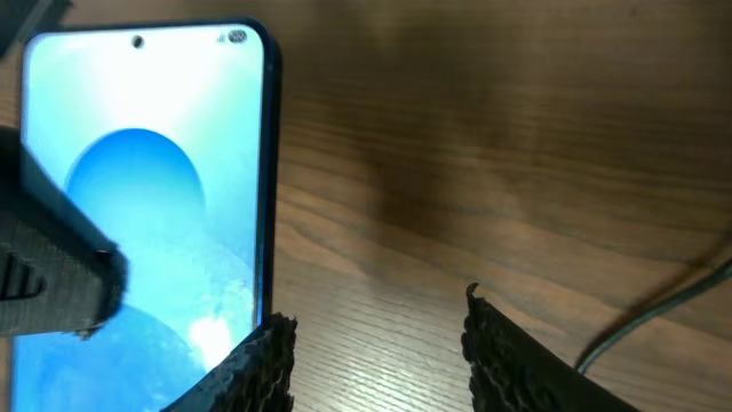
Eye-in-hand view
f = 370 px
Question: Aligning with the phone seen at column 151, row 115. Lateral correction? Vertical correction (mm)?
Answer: left: 58 / up: 51

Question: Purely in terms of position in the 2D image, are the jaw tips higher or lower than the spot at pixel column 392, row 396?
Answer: higher

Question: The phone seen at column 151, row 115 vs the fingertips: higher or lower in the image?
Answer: higher

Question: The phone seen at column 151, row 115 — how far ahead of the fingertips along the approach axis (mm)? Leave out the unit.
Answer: 30

